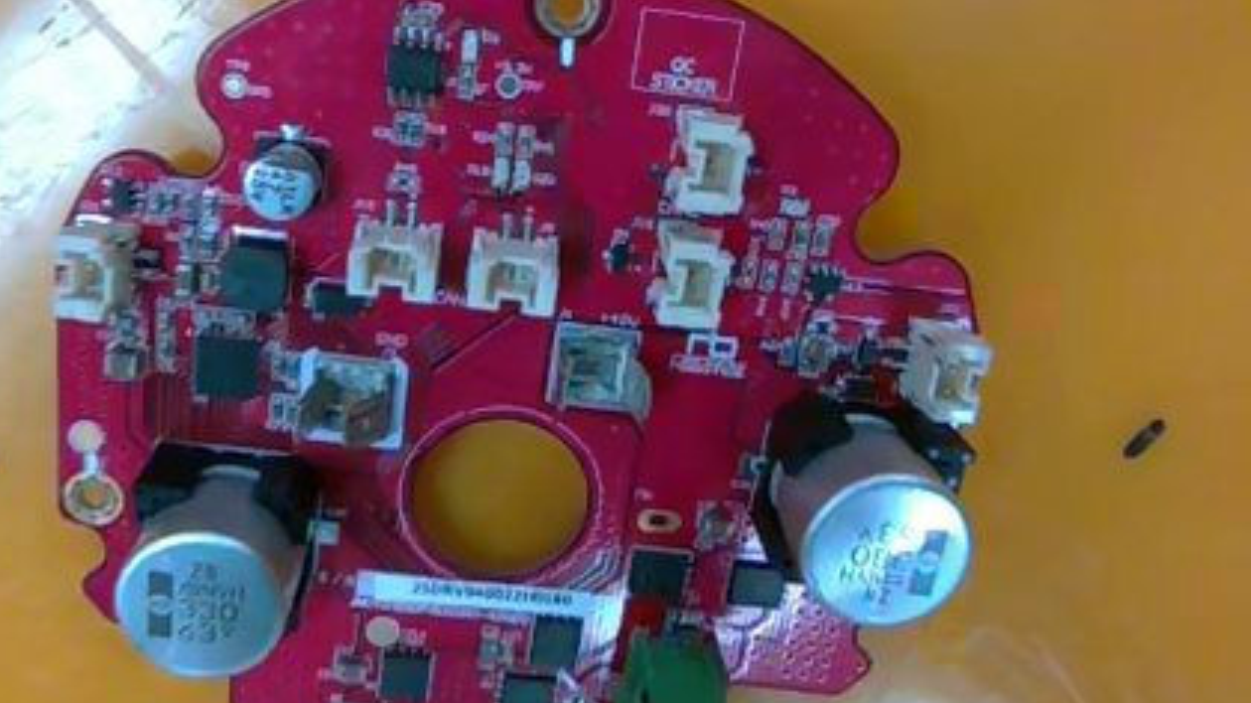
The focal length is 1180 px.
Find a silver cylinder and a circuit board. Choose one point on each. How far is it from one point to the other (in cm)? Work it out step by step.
Silver cylinder: pixel (215, 579), depth ≈ 10.6 cm
Circuit board: pixel (641, 230), depth ≈ 11.2 cm
Difference in the image plane ≈ 5.1 cm
Depth difference = 11.2 - 10.6 = 0.6 cm
Distance = √(difference in the image plane² + depth difference²) = √(5.1² + 0.6²) = 5.1 cm
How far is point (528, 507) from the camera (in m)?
0.13
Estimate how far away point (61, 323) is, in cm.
11.4
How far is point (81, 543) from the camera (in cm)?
12.9
